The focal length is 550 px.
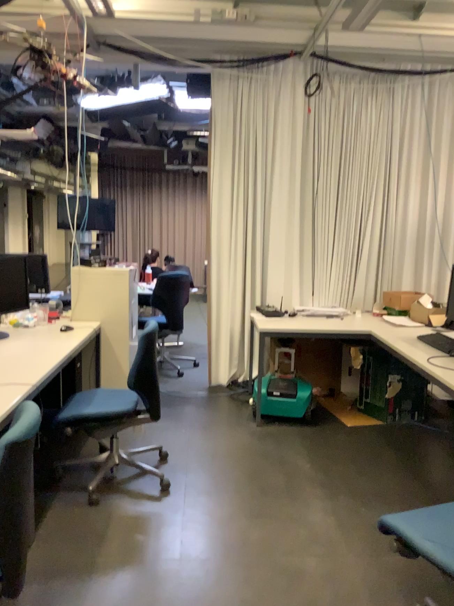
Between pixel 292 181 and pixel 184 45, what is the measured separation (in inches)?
54.4

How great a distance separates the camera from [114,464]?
10.7 feet

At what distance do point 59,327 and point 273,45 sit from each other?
105 inches

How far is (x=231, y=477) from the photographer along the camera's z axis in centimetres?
323

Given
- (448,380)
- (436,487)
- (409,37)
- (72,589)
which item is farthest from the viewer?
(409,37)

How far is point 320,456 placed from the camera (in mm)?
3548

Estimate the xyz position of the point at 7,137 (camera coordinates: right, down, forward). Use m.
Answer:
(-1.52, -1.14, 3.83)

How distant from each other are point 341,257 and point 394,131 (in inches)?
45.5

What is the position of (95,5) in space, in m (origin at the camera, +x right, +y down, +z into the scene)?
(-0.92, -2.09, 3.90)

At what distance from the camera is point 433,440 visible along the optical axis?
3.83 meters

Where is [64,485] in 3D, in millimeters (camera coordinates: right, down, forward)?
(-882, 987, 3026)

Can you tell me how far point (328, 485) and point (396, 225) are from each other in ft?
8.40

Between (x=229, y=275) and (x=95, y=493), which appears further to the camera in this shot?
(x=229, y=275)

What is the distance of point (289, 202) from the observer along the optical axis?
4.79m

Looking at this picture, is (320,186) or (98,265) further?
(320,186)

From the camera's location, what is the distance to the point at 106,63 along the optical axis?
4556 mm

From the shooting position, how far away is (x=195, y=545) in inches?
99.6

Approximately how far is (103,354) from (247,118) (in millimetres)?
2284

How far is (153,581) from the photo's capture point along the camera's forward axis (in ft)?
7.45

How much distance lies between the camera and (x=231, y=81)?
4598 mm

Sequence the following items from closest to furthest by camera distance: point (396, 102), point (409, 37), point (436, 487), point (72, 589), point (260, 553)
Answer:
point (72, 589) → point (260, 553) → point (436, 487) → point (409, 37) → point (396, 102)

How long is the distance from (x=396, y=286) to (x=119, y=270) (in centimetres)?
244

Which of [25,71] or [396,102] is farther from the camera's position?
[396,102]
